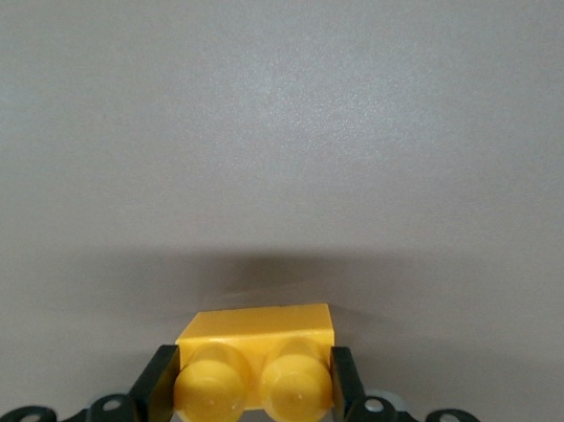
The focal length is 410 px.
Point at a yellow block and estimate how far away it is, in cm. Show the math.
Location: (250, 357)
Endpoints: (251, 308), (256, 408)
Size in the image = √((256 − 251)² + (408 − 308)²) = 100 px
Real size ≈ 4.2 cm
Distance from the camera = focal length × real size / size in the image = 410 × 4.2 / 100 = 17.2 cm
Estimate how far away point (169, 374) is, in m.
0.141
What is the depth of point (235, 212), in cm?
18.5
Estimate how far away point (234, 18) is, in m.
0.178
